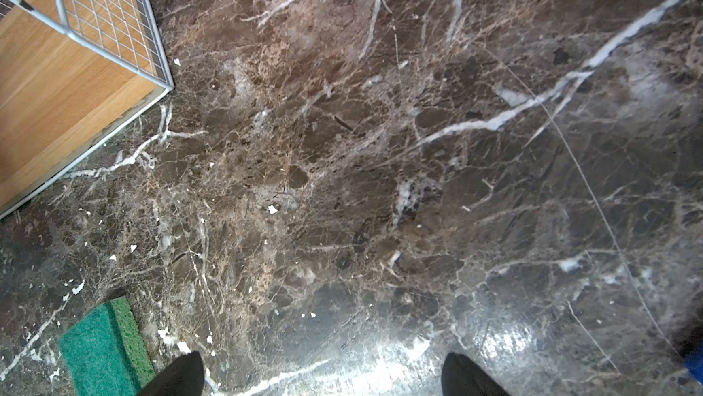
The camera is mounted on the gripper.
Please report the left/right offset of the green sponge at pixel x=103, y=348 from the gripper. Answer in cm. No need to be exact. Around 19 centimeters left.
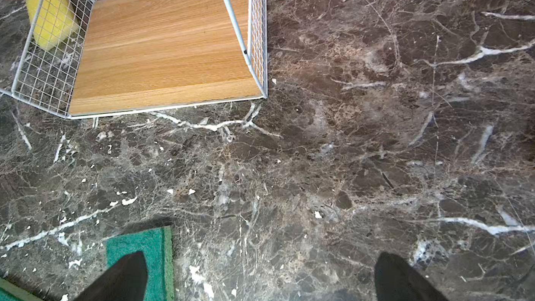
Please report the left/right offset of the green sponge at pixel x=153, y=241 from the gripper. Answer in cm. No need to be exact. Around 12 centimeters left.
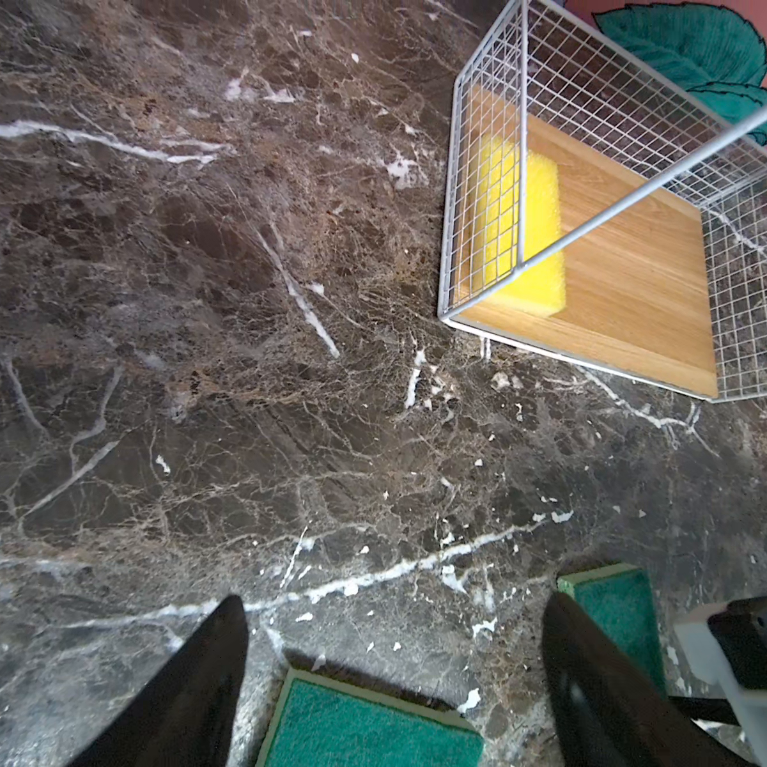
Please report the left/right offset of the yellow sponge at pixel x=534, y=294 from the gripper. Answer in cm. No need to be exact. Around 10 centimeters right.
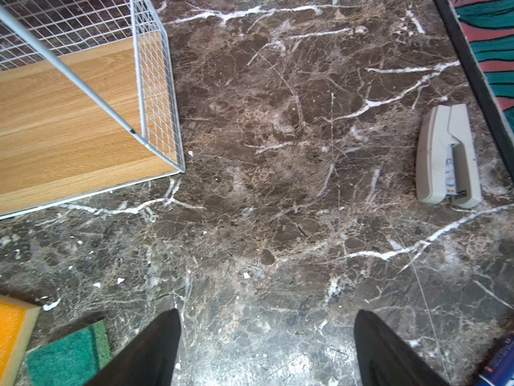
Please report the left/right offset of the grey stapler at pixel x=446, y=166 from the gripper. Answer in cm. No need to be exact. Around 19 centimeters right.
